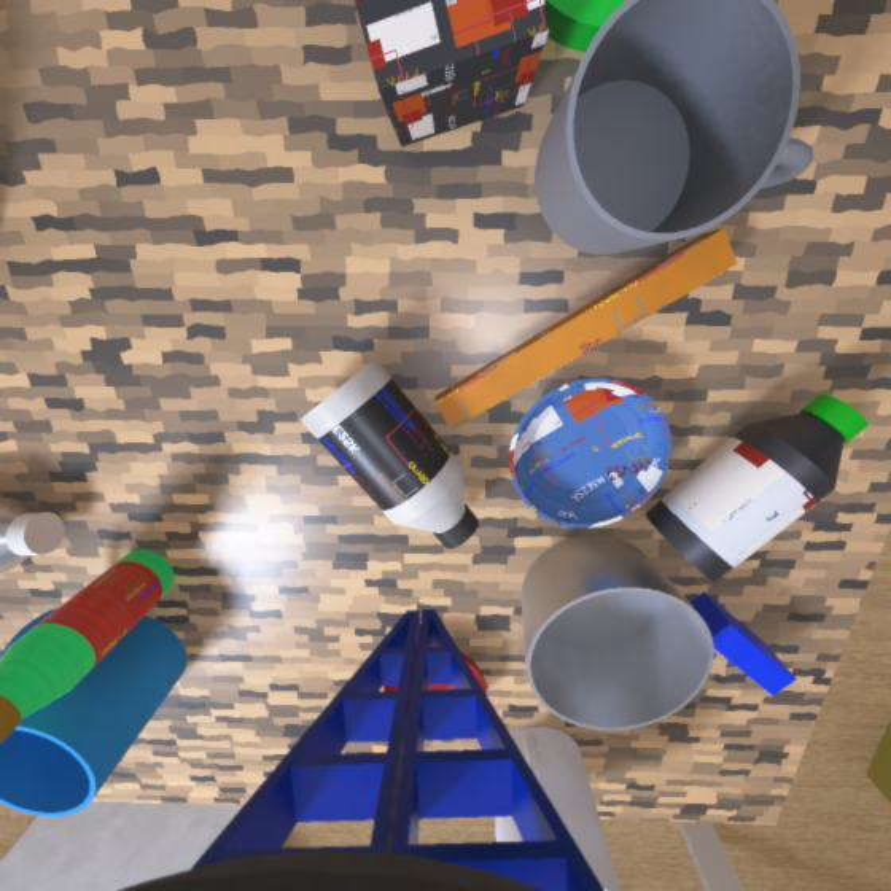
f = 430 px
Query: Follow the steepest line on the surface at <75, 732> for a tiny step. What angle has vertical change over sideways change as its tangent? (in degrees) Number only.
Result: 90
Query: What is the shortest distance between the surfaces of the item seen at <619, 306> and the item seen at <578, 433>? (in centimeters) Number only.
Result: 1
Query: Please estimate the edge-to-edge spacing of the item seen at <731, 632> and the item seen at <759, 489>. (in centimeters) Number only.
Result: 4
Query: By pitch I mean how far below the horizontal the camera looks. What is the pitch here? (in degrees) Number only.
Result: 71
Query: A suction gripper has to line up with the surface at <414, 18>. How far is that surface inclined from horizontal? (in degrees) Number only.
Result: 0
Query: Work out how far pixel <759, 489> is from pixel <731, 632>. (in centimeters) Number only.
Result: 12
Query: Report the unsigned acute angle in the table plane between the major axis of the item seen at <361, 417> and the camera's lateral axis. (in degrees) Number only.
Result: 52
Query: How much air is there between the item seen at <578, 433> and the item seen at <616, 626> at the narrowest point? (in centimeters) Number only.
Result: 2
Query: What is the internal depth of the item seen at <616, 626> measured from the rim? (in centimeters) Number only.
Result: 7
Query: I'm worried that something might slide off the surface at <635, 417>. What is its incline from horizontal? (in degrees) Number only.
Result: 47
